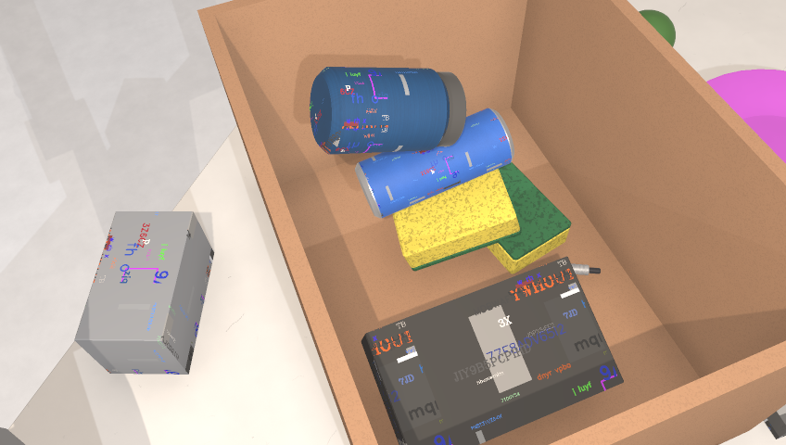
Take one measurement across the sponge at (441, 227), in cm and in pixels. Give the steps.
Physical size ≈ 10.5 cm
Opposite edges: (399, 243), (510, 201)
Size in the image = √((510 − 399)² + (243 − 201)²) = 119 px
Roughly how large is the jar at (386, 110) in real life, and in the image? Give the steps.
Physical size ≈ 12.1 cm
Opposite edges: (310, 110), (465, 110)
Size in the image = 465 − 310 = 155 px
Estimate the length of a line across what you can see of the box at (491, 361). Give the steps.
Physical size ≈ 17.1 cm
Opposite edges: (384, 403), (596, 322)
Size in the image = √((596 − 384)² + (403 − 322)²) = 227 px
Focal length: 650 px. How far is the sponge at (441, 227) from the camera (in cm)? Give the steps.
Depth = focal length × physical size ÷ size in the image = 650 × 10.5 ÷ 119 = 57.4 cm
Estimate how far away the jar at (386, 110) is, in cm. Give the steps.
Depth = focal length × physical size ÷ size in the image = 650 × 12.1 ÷ 155 = 50.7 cm
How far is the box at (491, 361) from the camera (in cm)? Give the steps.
Depth = focal length × physical size ÷ size in the image = 650 × 17.1 ÷ 227 = 49.0 cm
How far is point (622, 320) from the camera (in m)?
0.578
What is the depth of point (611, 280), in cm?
60.1
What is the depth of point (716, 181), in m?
0.445
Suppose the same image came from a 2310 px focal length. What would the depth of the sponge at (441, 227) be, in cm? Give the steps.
Depth = focal length × physical size ÷ size in the image = 2310 × 10.5 ÷ 119 = 203.8 cm
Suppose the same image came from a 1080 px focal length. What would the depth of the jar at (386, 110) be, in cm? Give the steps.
Depth = focal length × physical size ÷ size in the image = 1080 × 12.1 ÷ 155 = 84.3 cm
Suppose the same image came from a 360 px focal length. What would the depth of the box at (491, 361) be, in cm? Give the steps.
Depth = focal length × physical size ÷ size in the image = 360 × 17.1 ÷ 227 = 27.1 cm
